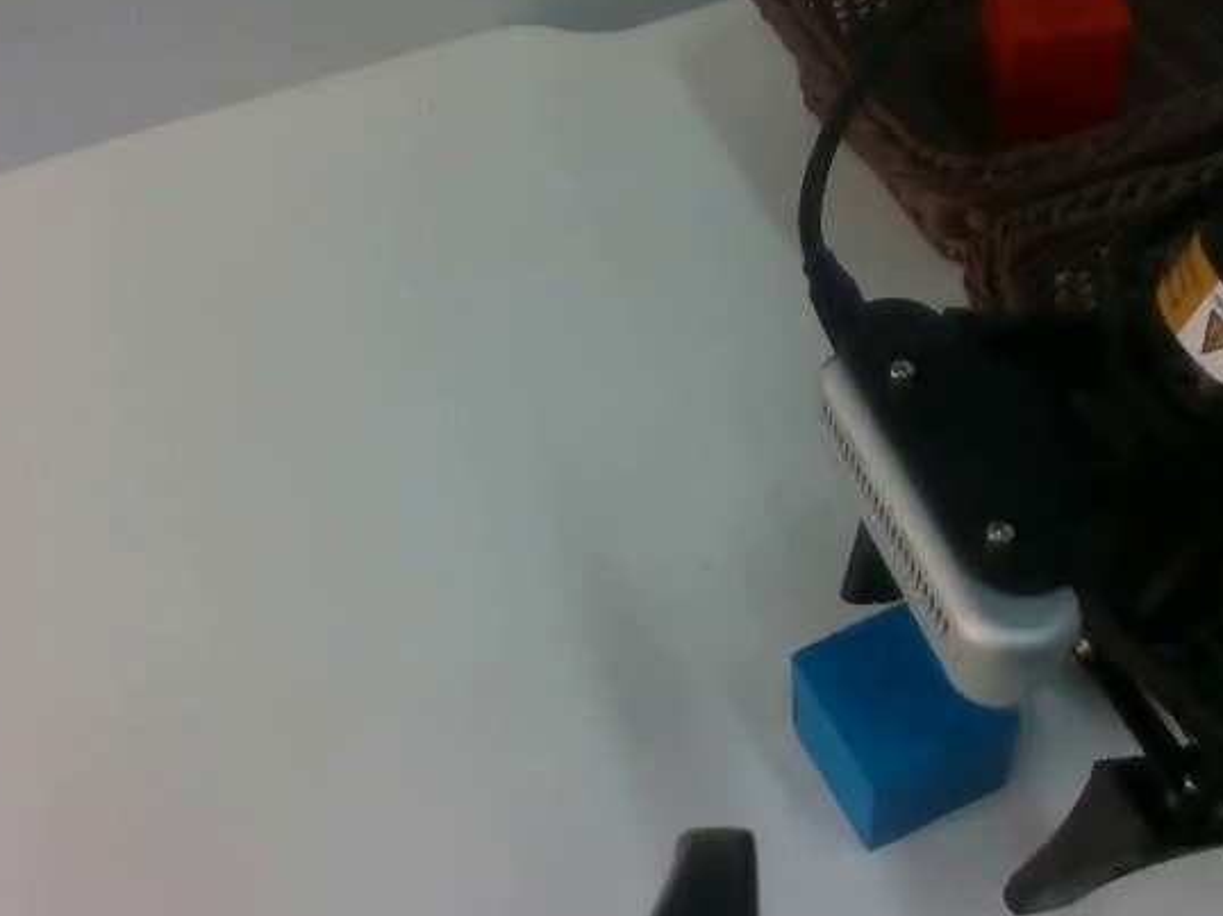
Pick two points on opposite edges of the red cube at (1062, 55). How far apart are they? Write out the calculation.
True size ≈ 5.5 cm
Endpoints: (983, 55), (1128, 55)
Apparent size = 1128 − 983 = 145 px
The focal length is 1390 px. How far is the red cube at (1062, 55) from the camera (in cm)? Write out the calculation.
Depth = focal length × true size / apparent size = 1390 × 5.5 / 145 = 52.7 cm
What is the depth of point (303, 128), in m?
0.647
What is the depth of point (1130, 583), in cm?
29.0
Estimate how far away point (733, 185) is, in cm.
60.6
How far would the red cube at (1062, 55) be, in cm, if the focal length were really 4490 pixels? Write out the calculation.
Depth = focal length × true size / apparent size = 4490 × 5.5 / 145 = 170.3 cm
